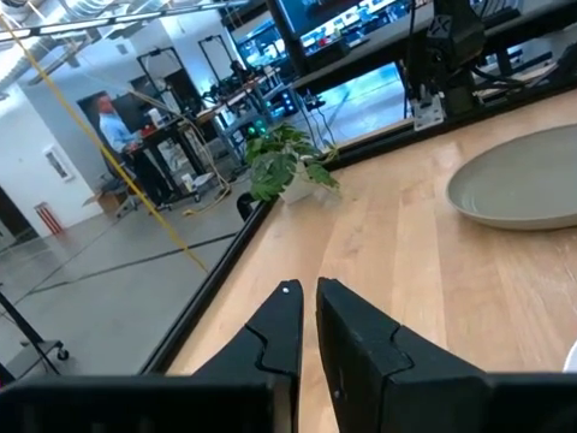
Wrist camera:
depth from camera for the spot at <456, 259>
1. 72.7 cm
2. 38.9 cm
2
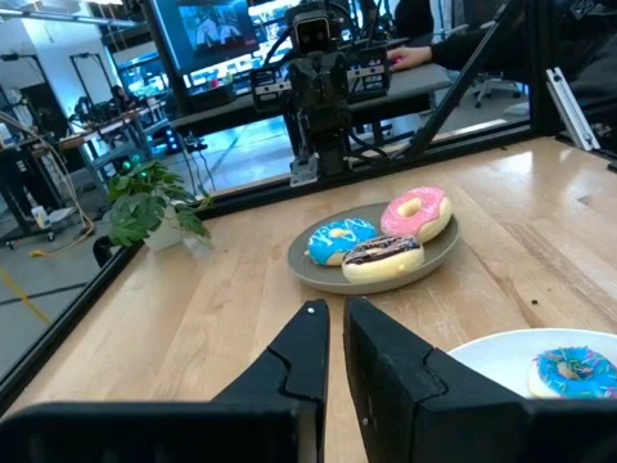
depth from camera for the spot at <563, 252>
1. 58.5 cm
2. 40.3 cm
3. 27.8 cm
2
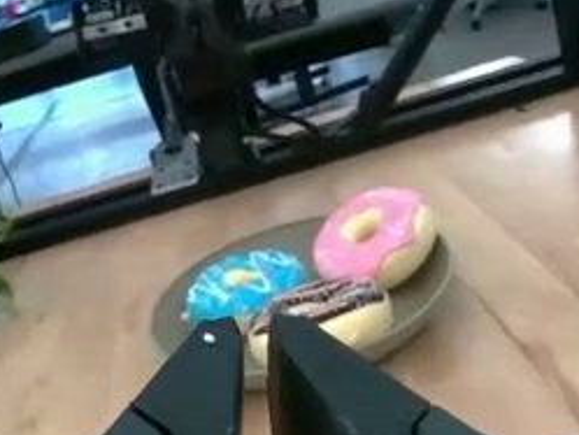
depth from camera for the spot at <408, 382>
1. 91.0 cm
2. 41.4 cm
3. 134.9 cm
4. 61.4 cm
2
